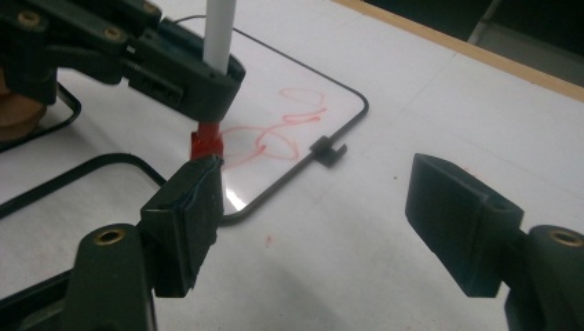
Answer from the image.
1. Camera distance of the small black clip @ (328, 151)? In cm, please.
The small black clip @ (328, 151) sits about 19.2 centimeters away.
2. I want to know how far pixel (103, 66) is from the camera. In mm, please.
107 millimeters.
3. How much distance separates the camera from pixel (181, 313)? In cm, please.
Its depth is about 12.3 centimeters.
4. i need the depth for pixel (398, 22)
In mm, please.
Estimated at 417 millimeters.
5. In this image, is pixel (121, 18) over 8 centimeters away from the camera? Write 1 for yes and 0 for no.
1
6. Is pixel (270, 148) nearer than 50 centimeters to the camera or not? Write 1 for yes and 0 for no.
1
